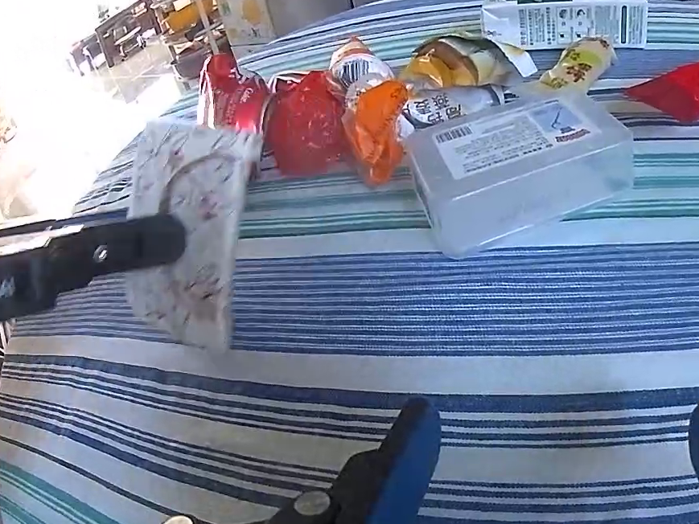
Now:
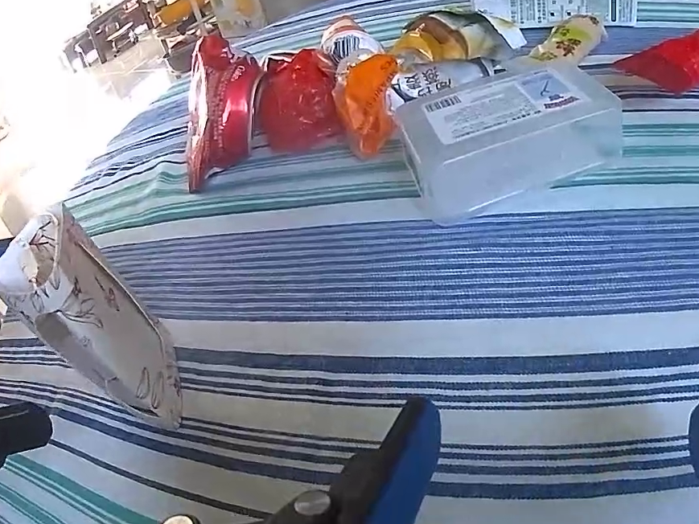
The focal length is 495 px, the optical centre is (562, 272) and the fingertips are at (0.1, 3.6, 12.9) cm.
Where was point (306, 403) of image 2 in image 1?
[319, 436]
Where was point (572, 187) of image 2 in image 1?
[583, 220]
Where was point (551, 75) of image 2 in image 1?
[562, 106]
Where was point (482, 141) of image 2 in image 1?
[493, 176]
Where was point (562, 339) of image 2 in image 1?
[572, 378]
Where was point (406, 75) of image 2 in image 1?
[416, 101]
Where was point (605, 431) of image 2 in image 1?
[613, 470]
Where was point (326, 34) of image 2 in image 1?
[335, 56]
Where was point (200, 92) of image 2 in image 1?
[208, 113]
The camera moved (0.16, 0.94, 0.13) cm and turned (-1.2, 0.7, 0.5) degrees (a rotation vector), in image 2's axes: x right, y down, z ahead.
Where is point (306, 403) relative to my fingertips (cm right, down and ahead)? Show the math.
Same point in image 1: (319, 436)
Lens distortion: too large to triangulate
Estimated depth ~ 14.2 cm
Right of the camera ~ -8.4 cm
Down from the camera ~ 4.3 cm
Offset = (right, down, depth) - fingertips = (-8.4, 4.3, 14.2) - (0.1, 3.6, 12.9) = (-8.5, 0.7, 1.3) cm
Between the fingers? no
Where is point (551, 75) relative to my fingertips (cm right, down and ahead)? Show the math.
Same point in image 1: (562, 106)
Lens distortion: too large to triangulate
Estimated depth ~ 20.5 cm
Right of the camera ~ -0.5 cm
Down from the camera ~ -8.6 cm
Offset = (right, down, depth) - fingertips = (-0.5, -8.6, 20.5) - (0.1, 3.6, 12.9) = (-0.6, -12.2, 7.6) cm
Between the fingers? no
